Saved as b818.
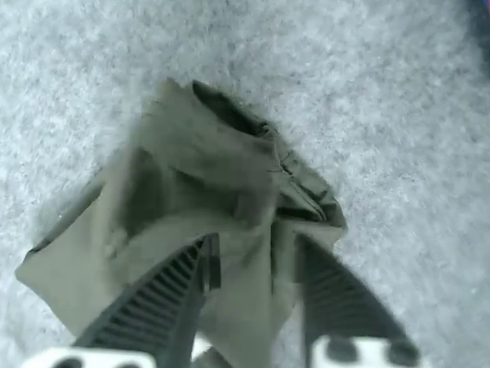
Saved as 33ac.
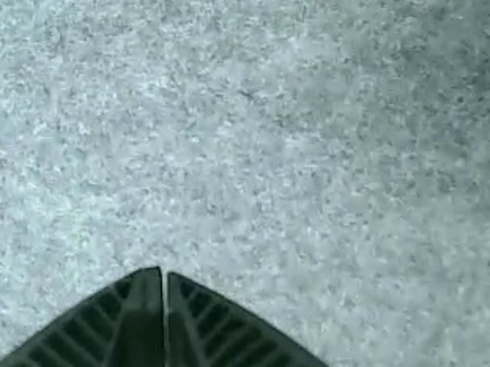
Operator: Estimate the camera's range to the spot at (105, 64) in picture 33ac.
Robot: 23.1 centimetres
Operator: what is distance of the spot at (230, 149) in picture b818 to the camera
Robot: 17.9 centimetres
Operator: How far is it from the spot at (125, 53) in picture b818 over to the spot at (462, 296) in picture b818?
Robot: 23.9 centimetres
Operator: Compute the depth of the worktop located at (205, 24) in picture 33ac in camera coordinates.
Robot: 22.4 centimetres
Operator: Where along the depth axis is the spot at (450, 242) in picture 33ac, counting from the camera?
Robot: 22.0 centimetres
